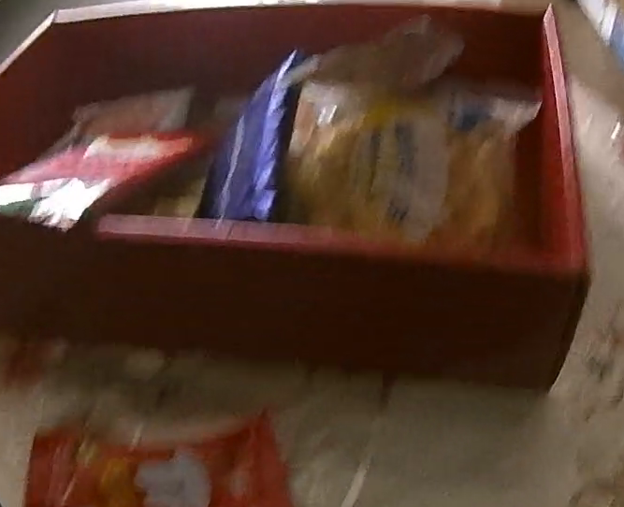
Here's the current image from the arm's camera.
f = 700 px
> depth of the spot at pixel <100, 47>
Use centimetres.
Looks like 37.9 centimeters.
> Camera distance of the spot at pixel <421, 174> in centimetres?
25.8 centimeters or so.
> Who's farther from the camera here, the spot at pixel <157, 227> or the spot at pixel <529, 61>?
the spot at pixel <529, 61>
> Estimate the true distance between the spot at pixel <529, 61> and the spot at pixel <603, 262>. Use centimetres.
I get 11.0 centimeters.
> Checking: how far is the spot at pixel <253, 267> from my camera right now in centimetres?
It's about 22.8 centimeters away.
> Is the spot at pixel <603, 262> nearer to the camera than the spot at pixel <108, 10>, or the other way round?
Looks like the spot at pixel <603, 262>.
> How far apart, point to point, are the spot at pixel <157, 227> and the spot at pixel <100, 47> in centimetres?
About 20.1 centimeters.
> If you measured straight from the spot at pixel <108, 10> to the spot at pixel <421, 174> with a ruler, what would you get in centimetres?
I'd say 22.1 centimeters.
